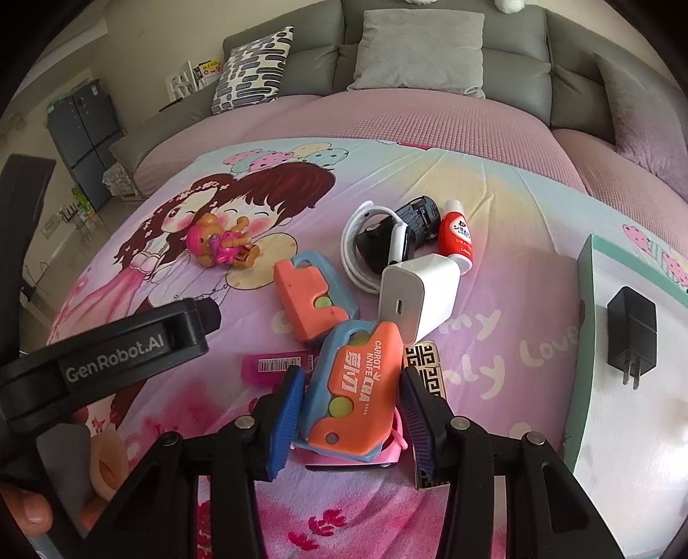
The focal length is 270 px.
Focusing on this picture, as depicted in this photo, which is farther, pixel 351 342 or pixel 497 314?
pixel 497 314

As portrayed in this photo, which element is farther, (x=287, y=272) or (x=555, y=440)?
(x=287, y=272)

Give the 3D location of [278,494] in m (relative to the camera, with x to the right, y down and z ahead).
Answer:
(-0.038, 0.102, 0.112)

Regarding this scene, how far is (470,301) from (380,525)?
14.6 cm

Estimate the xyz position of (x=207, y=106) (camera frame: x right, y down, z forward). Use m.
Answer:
(-0.730, -1.018, 0.931)

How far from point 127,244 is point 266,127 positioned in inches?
16.41

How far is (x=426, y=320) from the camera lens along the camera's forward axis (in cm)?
13.7

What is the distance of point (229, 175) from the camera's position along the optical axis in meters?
0.318

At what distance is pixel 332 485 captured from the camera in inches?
4.45

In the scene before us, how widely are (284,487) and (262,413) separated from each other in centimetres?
6.8

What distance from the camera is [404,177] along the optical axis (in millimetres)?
252

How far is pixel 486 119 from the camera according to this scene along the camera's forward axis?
382 mm

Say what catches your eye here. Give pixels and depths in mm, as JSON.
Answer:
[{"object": "carrot knife", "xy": [353, 387], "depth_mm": 105}]

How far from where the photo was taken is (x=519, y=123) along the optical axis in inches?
15.18

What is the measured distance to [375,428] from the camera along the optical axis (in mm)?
95

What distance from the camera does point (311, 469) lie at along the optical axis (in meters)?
0.115

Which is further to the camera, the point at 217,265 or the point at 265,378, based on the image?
the point at 217,265

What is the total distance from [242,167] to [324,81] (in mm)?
789
